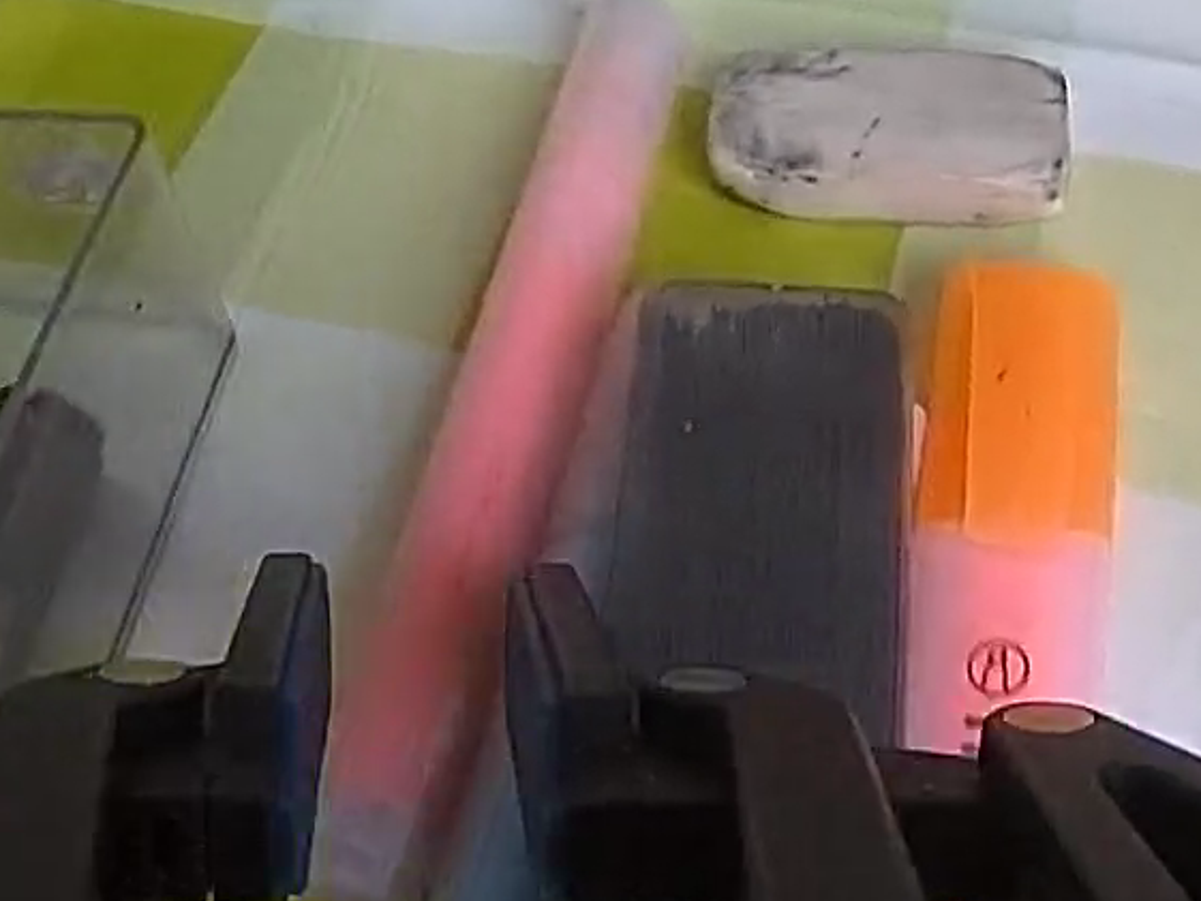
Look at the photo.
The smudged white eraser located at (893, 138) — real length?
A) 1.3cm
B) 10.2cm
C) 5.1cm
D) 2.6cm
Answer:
C) 5.1cm
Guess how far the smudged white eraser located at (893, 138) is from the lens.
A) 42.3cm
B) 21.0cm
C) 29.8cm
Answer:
B) 21.0cm
